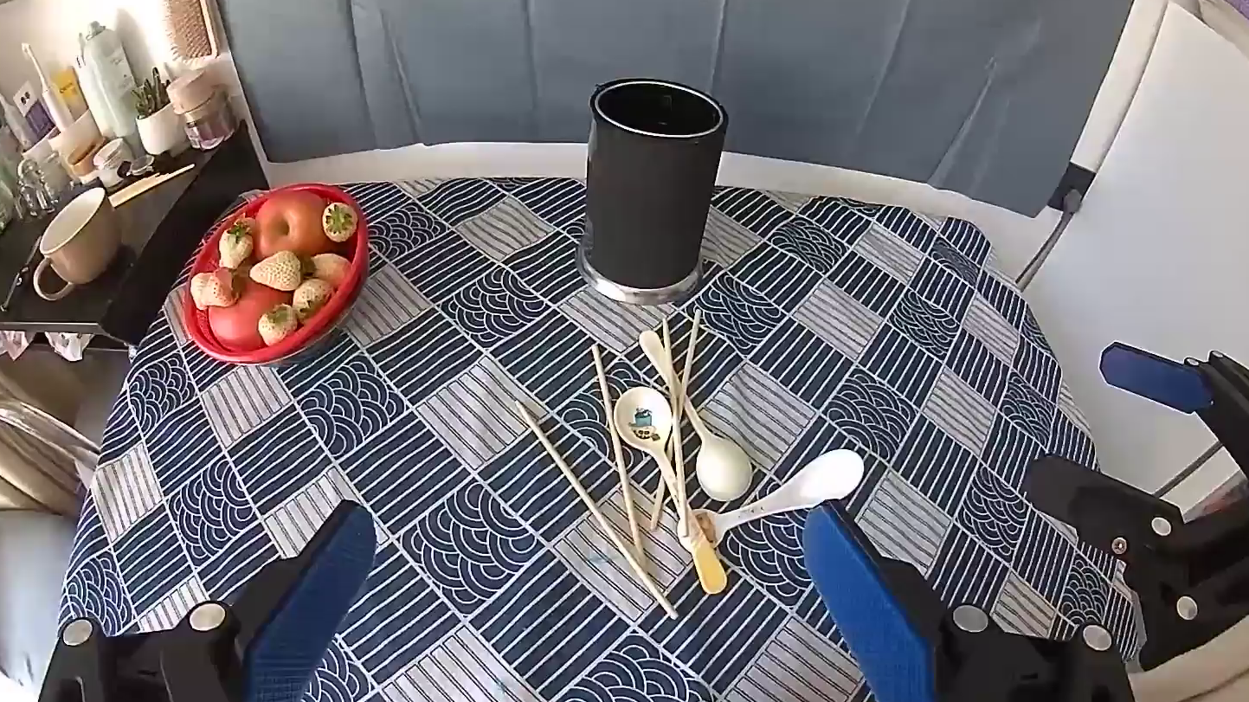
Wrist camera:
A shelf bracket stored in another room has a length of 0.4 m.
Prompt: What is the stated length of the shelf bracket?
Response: The stated length of the shelf bracket is 0.4 m.

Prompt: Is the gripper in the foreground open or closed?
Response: The gripper is open.

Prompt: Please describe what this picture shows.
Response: A gripper is positioned over a table with a patterned cloth, on which there are spoons, thin sticks, a dark cylindrical container and a basket of fruit.

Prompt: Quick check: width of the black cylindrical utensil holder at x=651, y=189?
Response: 4 in

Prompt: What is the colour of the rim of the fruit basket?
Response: Bright red

